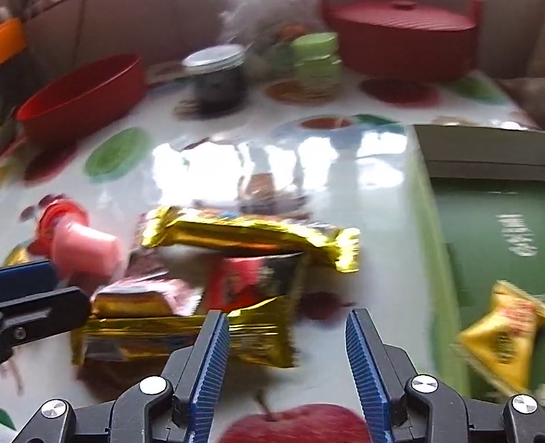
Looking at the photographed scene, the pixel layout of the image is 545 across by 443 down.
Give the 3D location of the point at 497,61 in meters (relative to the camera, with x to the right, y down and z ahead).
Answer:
(0.449, -0.327, 0.533)

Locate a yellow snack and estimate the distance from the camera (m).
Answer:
(502, 341), 0.117 m

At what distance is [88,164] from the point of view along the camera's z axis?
34.3cm

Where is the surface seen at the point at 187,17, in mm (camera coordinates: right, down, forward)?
(-159, -378, 544)

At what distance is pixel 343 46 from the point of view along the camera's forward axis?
0.41m

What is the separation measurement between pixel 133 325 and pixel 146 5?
1.998 ft

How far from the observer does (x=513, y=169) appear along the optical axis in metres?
0.24

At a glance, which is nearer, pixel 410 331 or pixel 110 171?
pixel 410 331

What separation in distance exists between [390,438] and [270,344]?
103mm

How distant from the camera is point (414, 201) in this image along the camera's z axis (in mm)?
228

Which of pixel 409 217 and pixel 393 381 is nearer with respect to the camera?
pixel 393 381

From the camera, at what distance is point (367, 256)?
0.21 m

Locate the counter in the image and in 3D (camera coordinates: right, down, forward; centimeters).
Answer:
(297, 168), at (2.0, -4.3, 27.8)

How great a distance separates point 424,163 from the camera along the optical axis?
0.26m

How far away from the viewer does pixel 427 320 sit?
0.553 feet

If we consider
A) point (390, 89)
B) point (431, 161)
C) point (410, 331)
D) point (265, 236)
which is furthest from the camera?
point (390, 89)

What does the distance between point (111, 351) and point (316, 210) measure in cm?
16.2

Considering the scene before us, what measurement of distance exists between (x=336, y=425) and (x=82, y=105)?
1.428ft

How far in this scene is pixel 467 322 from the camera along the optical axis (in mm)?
158
